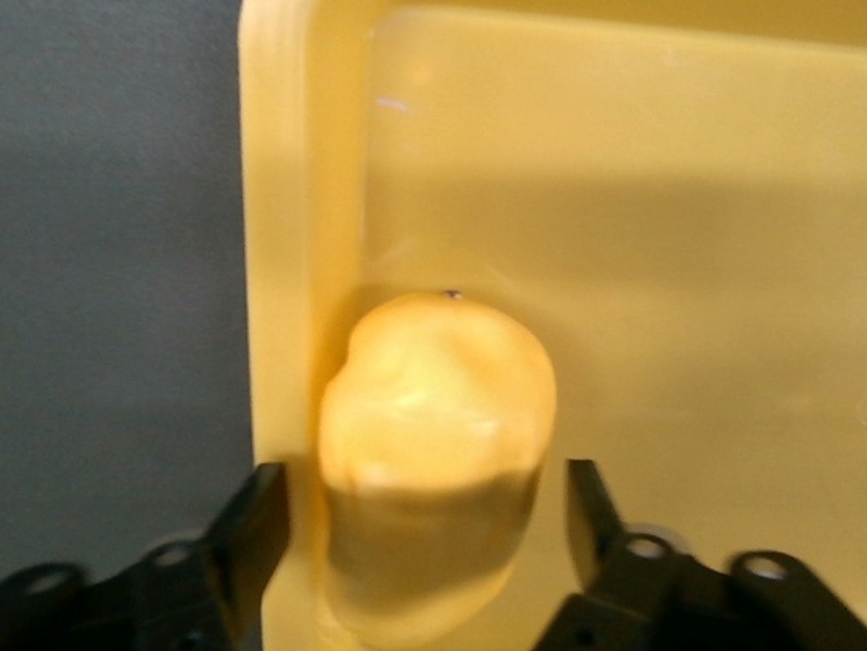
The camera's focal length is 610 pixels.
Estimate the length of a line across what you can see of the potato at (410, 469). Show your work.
Actual span: about 5.6 cm
Endpoints: (316, 443), (535, 503)
Span in pixels = sqrt((535 - 316)^2 + (503 - 443)^2) = 227 px
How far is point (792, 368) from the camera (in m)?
0.195
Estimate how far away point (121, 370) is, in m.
0.175
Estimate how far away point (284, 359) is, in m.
0.149
